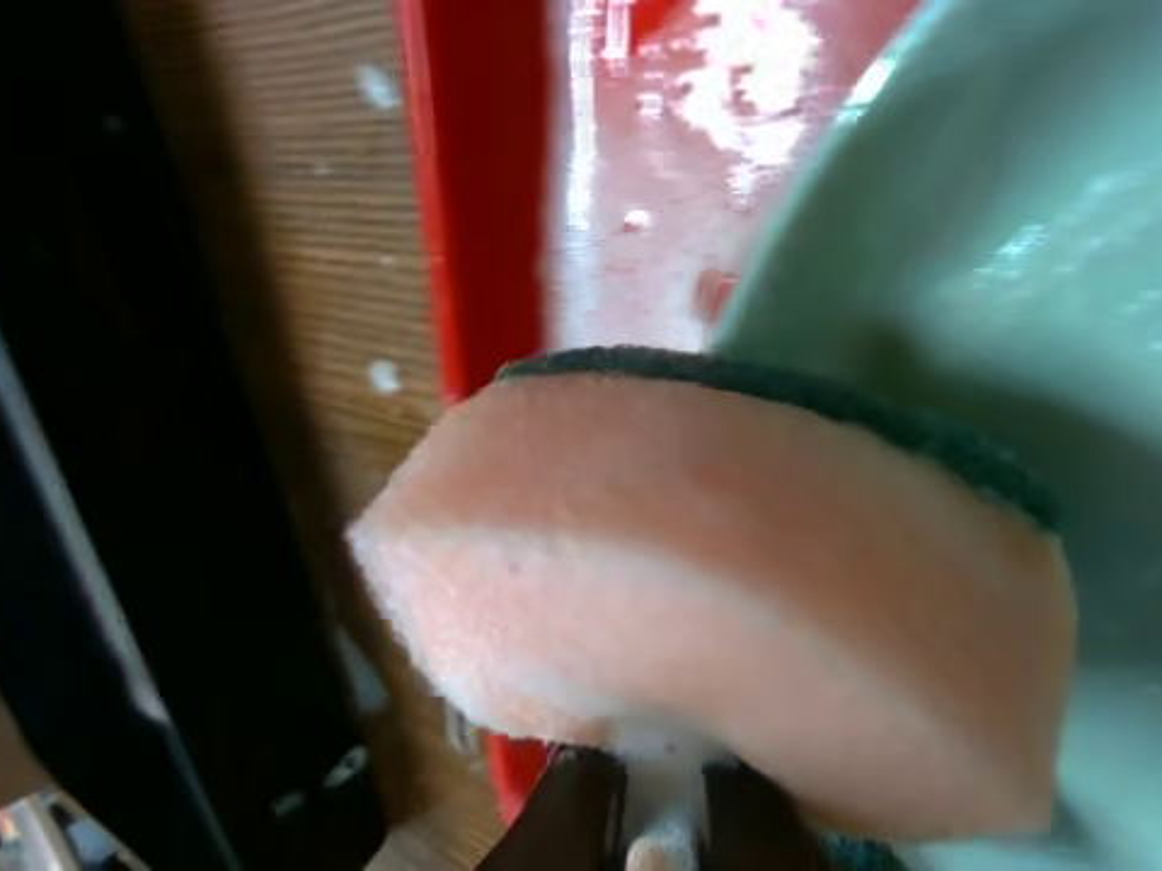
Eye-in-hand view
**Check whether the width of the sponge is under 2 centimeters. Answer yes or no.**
no

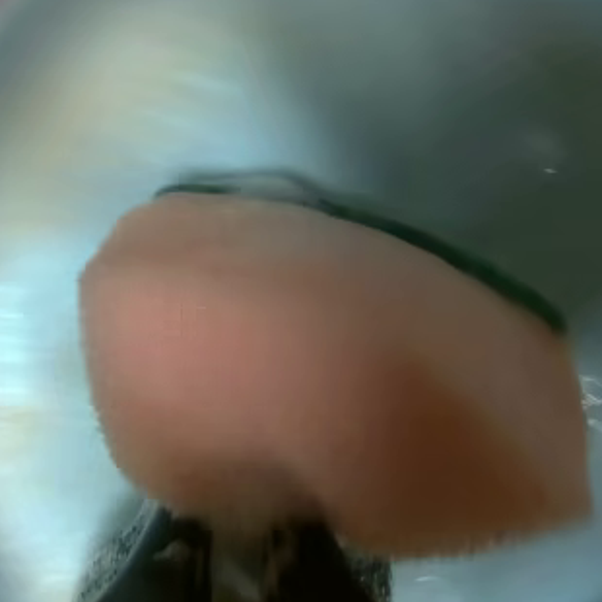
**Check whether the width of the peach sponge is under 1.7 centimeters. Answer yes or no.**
no

